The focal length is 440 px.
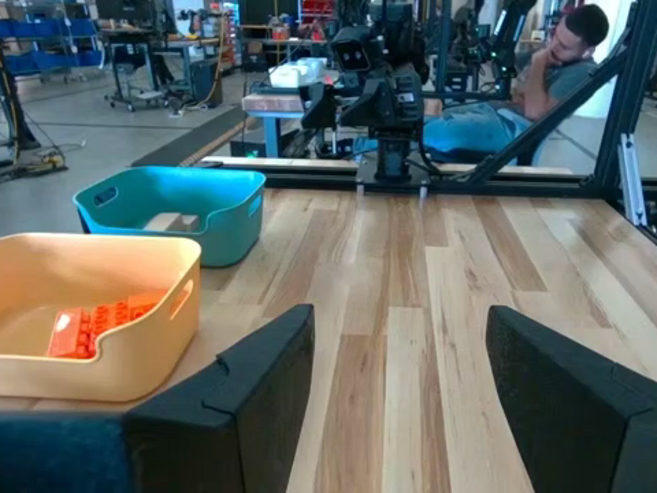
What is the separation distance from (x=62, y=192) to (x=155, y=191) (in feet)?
8.850

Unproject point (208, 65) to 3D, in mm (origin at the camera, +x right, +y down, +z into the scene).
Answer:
(-1120, -1714, 4304)

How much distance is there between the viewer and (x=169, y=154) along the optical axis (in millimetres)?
3539

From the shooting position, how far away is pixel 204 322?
445 millimetres

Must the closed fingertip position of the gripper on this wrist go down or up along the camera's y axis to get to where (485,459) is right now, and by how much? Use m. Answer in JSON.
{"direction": "down", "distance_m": 0.125}

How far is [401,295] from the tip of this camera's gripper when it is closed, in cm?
37.6

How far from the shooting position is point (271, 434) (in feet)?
0.241

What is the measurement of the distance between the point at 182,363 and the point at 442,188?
51.2cm

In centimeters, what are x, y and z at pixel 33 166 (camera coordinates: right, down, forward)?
(-205.2, -56.0, 327.8)

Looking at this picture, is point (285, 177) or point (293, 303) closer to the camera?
point (293, 303)

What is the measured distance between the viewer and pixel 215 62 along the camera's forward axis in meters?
4.265

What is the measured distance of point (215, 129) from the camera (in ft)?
13.233

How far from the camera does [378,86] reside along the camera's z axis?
61.1cm

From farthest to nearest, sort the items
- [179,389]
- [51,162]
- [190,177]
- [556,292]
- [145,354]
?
[51,162], [190,177], [556,292], [145,354], [179,389]

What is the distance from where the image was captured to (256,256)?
567mm

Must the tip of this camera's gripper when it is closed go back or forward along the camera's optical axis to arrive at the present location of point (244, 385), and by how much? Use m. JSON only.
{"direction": "back", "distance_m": 0.041}

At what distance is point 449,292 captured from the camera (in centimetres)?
47.7

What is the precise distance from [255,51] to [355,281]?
4.220m

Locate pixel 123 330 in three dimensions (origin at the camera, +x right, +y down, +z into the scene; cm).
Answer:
(-13.7, 5.7, 31.1)

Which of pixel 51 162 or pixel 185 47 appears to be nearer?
pixel 51 162

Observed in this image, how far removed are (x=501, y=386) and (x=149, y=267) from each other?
1.328 feet

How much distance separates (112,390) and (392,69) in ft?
1.742

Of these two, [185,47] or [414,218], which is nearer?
[414,218]

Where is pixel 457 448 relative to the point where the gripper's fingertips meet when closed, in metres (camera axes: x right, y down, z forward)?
(0.070, 0.121, 0.192)

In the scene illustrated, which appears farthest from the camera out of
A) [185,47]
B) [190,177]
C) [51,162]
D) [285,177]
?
[185,47]

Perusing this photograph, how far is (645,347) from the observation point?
15.00 inches

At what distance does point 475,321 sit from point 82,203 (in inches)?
18.53
